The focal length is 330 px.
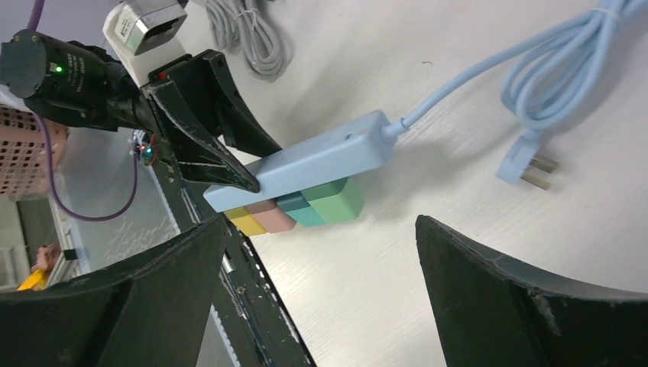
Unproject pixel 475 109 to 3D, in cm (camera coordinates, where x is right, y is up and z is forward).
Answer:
(13.5, 6.6, 28.9)

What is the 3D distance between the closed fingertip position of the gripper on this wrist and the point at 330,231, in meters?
0.228

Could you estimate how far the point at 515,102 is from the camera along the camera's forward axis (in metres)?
0.256

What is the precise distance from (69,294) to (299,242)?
339 millimetres

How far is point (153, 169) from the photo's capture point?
0.593 meters

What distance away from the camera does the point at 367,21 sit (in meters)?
0.355

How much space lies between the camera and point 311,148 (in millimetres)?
273

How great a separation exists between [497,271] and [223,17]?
47.7 centimetres

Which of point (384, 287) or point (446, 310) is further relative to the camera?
point (384, 287)

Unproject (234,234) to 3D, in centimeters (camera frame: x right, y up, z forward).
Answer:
(-12.5, -7.0, 46.7)

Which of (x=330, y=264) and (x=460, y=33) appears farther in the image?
(x=330, y=264)

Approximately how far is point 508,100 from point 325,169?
0.156 metres

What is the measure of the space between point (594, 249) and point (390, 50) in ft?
0.810

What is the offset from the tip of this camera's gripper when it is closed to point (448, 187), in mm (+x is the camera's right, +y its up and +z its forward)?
(117, 14, 151)

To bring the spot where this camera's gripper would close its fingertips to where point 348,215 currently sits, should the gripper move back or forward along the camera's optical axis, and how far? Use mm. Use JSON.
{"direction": "forward", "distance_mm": 145}

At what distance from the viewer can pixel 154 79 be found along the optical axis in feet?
0.907

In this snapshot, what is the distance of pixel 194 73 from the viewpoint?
11.70 inches

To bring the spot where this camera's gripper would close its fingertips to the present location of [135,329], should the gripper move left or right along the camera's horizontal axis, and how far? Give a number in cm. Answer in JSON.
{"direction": "left", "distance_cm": 4.3}

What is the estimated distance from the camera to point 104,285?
0.242ft

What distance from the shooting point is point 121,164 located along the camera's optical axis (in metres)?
0.670

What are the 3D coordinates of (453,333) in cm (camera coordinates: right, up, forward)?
(4.3, -4.9, 10.7)

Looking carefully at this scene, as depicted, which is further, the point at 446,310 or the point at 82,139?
the point at 82,139

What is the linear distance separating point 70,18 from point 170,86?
62.8 cm

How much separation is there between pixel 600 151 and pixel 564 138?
0.024m

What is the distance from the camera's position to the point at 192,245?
4.41 inches

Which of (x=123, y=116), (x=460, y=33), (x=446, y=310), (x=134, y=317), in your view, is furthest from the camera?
(x=123, y=116)

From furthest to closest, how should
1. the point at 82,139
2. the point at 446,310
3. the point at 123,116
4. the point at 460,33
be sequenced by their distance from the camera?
the point at 82,139, the point at 123,116, the point at 460,33, the point at 446,310
